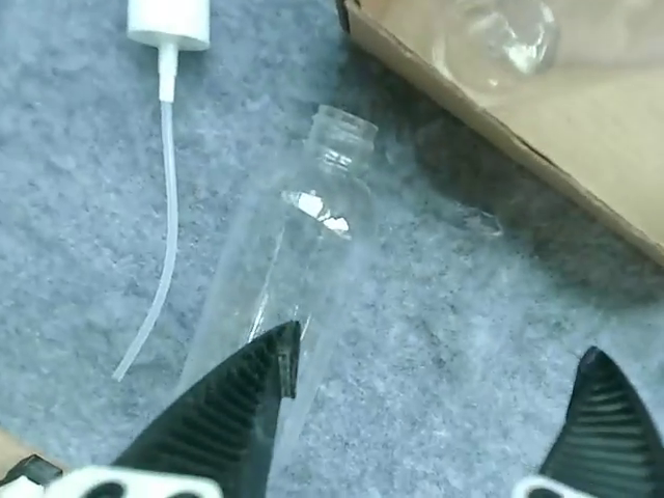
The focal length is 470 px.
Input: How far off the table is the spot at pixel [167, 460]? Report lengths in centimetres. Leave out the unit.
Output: 8.5
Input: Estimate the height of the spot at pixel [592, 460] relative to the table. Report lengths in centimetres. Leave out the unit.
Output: 8.1
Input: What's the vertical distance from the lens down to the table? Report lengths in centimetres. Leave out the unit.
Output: 15.4
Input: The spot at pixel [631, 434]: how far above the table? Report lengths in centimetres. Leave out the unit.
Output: 7.5
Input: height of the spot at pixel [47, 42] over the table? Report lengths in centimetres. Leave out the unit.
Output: 0.0
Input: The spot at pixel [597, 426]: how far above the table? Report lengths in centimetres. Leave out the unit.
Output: 7.2
